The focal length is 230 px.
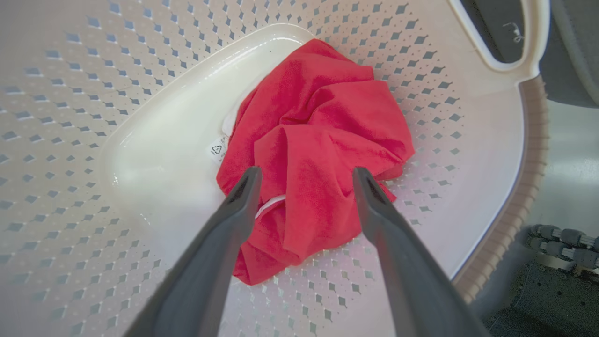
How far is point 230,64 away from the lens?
209mm

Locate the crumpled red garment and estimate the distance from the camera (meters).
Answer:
(322, 140), 0.142 meters

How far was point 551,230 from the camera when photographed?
0.935 ft

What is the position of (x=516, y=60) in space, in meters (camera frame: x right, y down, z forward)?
(0.121, -0.056, 0.121)

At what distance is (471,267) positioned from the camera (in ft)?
0.361

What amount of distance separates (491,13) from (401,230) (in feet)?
0.444

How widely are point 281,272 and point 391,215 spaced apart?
0.469ft

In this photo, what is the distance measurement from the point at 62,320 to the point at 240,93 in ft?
0.626

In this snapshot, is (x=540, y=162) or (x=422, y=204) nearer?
(x=540, y=162)

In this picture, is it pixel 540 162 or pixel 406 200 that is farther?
pixel 406 200

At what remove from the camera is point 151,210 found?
7.42 inches

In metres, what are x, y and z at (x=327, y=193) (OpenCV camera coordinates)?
(0.017, 0.020, 0.139)

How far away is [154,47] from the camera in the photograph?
0.156 meters

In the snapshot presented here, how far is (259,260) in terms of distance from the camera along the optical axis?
173 mm

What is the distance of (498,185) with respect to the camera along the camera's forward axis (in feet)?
0.416

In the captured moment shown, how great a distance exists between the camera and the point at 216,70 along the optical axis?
0.672 feet

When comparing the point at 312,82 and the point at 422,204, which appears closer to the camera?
the point at 422,204

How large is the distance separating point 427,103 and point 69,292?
0.257 m
